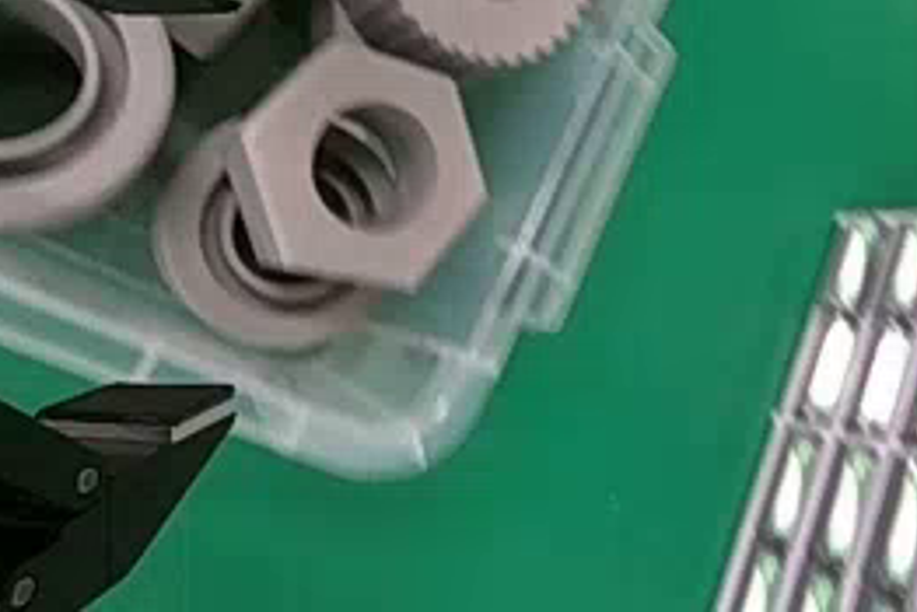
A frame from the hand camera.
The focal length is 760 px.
the gray hex nut near (355, 85) width (real): 9.2 centimetres
the gray hex nut near (355, 85) distance from lens: 28.4 centimetres
